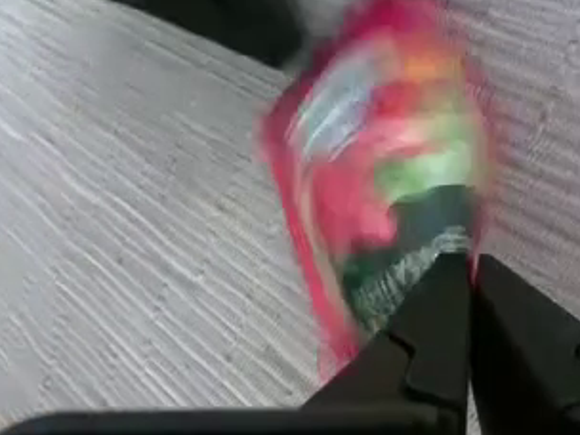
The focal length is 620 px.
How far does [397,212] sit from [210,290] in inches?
3.04

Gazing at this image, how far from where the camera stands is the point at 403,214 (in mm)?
117

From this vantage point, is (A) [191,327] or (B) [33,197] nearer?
(A) [191,327]

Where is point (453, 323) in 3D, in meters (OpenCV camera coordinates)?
(0.020, 0.013, 0.075)

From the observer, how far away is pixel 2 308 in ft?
0.882

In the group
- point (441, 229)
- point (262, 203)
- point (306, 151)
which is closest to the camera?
point (441, 229)

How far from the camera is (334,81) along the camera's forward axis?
0.432 feet

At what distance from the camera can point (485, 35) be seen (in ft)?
0.384

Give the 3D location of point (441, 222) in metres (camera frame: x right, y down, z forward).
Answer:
(0.028, 0.001, 0.113)

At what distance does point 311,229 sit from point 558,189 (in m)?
0.052

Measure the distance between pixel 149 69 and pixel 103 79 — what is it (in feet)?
0.085

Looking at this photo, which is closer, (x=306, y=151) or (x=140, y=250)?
(x=306, y=151)

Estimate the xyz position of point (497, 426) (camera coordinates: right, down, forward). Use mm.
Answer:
(27, 28, 80)

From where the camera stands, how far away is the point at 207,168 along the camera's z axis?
17.9 cm

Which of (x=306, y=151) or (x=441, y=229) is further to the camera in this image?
(x=306, y=151)

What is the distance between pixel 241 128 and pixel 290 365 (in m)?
0.062

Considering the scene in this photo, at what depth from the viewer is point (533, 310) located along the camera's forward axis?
76 mm

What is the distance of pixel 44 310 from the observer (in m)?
0.246

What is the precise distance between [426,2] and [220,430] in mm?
111

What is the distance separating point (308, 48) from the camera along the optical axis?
5.92 inches

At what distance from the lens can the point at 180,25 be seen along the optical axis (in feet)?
0.439

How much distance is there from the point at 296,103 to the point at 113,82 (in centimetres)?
9.1

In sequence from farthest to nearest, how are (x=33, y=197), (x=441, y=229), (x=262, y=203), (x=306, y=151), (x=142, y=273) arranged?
1. (x=33, y=197)
2. (x=142, y=273)
3. (x=262, y=203)
4. (x=306, y=151)
5. (x=441, y=229)
